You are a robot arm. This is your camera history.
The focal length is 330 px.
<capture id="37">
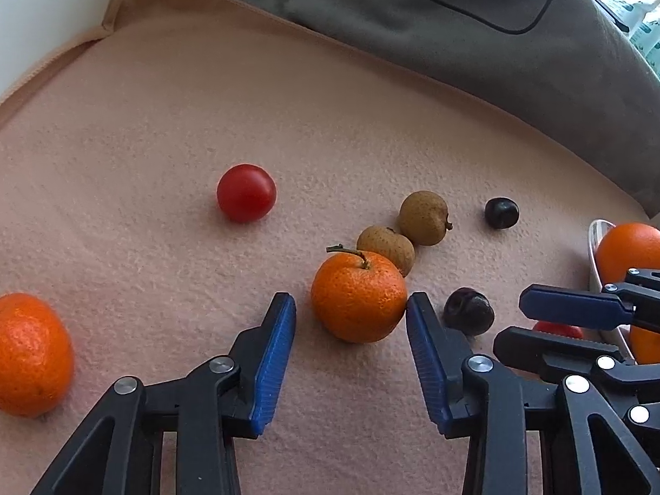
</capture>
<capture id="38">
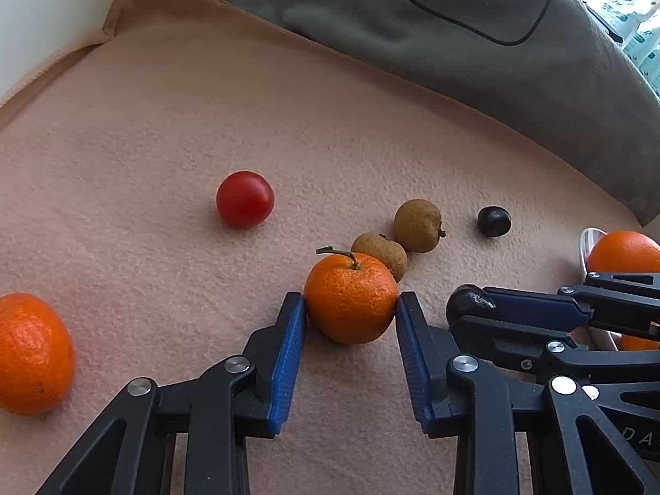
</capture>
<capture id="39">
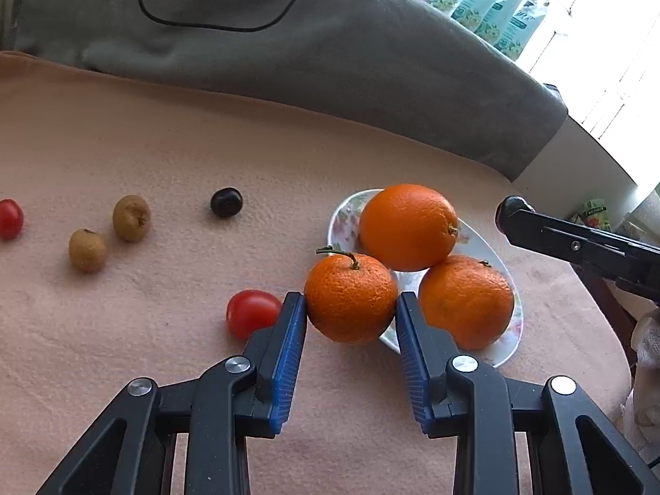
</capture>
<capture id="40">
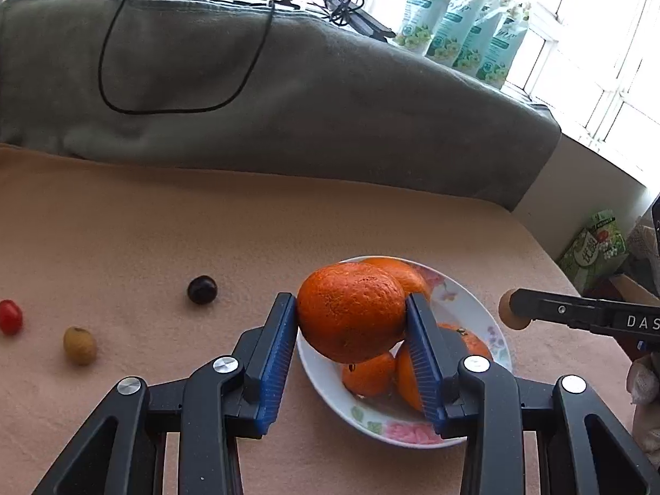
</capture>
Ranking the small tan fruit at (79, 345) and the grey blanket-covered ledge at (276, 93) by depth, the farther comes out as the grey blanket-covered ledge.
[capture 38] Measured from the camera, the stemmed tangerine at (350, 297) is 11.3cm away.
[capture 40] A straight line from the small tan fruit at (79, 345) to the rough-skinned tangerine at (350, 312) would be 18.7cm long.
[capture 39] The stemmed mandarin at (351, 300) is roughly 3.3cm across.
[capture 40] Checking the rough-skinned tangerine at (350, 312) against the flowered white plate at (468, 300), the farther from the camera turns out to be the flowered white plate.
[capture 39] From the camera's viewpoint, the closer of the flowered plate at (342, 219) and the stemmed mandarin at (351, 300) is the stemmed mandarin.
